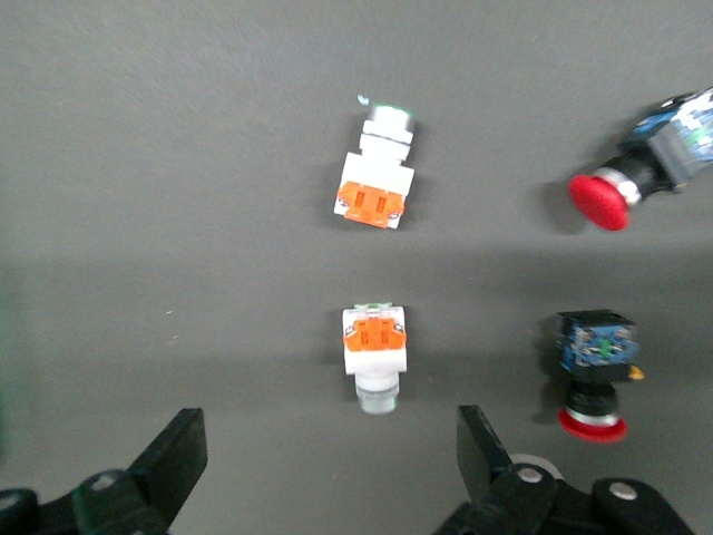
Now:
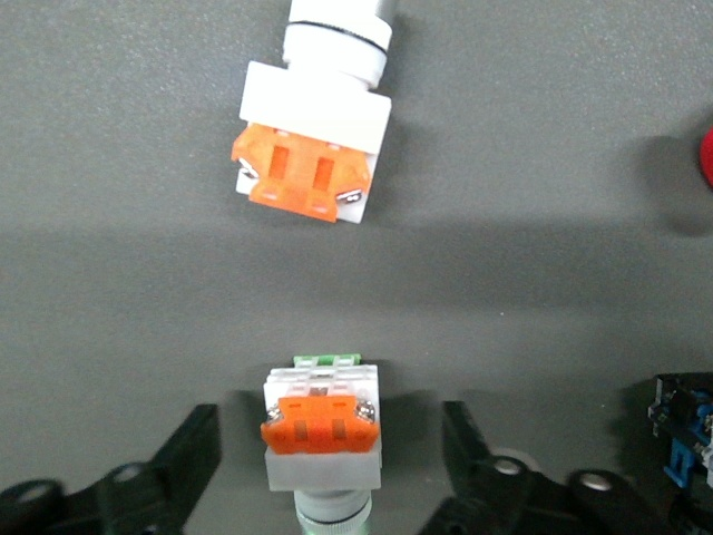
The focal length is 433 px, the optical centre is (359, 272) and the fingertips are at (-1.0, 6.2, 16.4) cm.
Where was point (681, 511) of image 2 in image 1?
[572, 388]
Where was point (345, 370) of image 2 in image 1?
[385, 309]
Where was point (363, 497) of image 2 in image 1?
[395, 378]
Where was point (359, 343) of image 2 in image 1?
[391, 296]
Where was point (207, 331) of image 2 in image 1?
[306, 289]
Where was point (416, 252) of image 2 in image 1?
[423, 244]
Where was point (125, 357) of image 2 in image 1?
[258, 303]
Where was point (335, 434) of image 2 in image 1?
[383, 339]
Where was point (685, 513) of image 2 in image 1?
[574, 388]
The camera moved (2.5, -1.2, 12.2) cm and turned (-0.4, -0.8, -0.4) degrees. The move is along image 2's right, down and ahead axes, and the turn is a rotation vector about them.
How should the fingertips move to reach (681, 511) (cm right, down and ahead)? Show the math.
Same point in image 1: (572, 388)
Lens distortion: small
Without the rotation = (572, 388) rotated by (0.4, 0.8, 0.4) degrees = (578, 387)
Parallax in y = 387 - 511 = -124 px
Pixels from centre = 387 - 272 = 115 px
Depth = (focal length * move down - pixels from centre * move ahead) / parallax = (433 * (-1.2) - 115 * 12.2) / (-124) = (-519.6 - 1403) / (-124) = -1922.6 / (-124) = 15.5 cm
Right of the camera = (x - centre x) * depth / focal length = (681 - 359) * 15.5 / 433 = 11.5 cm
Down from the camera = (y - centre y) * depth / focal length = (511 - 272) * 15.5 / 433 = 8.6 cm
Offset = (right, down, depth) - fingertips = (11.5, 8.6, 15.5) - (-1.0, 6.2, 16.4) = (12.5, 2.4, -0.9) cm
Between the fingers? no
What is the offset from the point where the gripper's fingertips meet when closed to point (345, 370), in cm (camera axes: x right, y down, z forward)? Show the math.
Same point in image 1: (385, 309)
Lens distortion: small
Without the rotation = (385, 309) rotated by (0.4, 0.8, 0.4) degrees = (391, 306)
Parallax in y = 306 - 370 = -64 px
Pixels from centre = 306 - 272 = 34 px
Depth = (focal length * move down - pixels from centre * move ahead) / parallax = (433 * (-1.2) - 34 * 12.2) / (-64) = (-519.6 - 414.8) / (-64) = -934.4 / (-64) = 14.6 cm
Right of the camera = (x - centre x) * depth / focal length = (345 - 359) * 14.6 / 433 = -0.5 cm
Down from the camera = (y - centre y) * depth / focal length = (370 - 272) * 14.6 / 433 = 3.3 cm
Offset = (right, down, depth) - fingertips = (-0.5, 3.3, 14.6) - (-1.0, 6.2, 16.4) = (0.5, -2.9, -1.8) cm
Between the fingers? no
